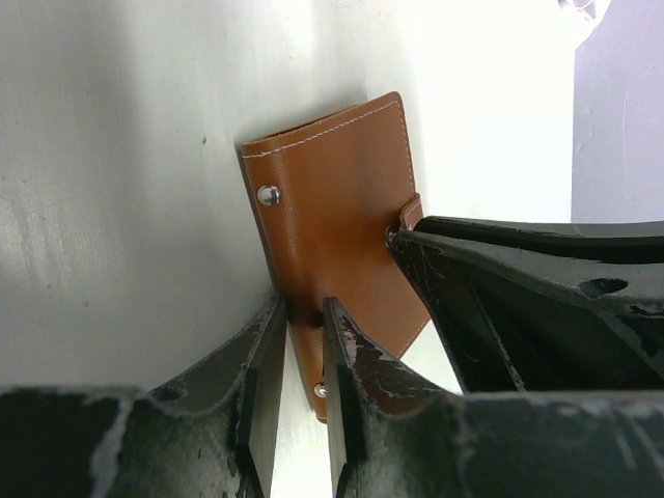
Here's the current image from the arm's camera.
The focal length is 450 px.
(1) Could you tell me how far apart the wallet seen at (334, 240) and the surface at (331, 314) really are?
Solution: About 36 millimetres
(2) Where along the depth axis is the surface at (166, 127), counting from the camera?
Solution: About 114 millimetres
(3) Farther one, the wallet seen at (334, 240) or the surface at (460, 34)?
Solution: The surface at (460, 34)
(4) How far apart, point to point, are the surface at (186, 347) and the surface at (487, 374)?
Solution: About 91 millimetres
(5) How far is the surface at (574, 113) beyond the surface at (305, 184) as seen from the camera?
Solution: About 410 millimetres
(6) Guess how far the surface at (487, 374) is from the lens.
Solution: About 140 millimetres
